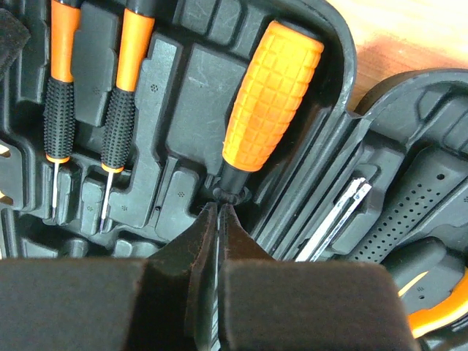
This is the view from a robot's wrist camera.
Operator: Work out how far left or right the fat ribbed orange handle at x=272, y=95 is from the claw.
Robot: Right 0.02 m
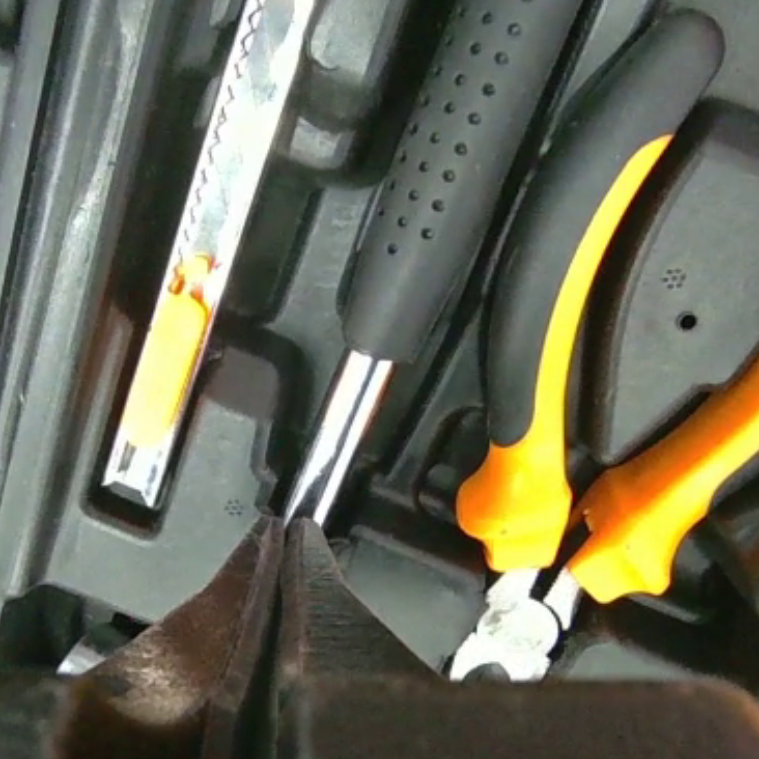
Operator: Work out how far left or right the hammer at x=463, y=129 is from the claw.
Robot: Right 0.03 m
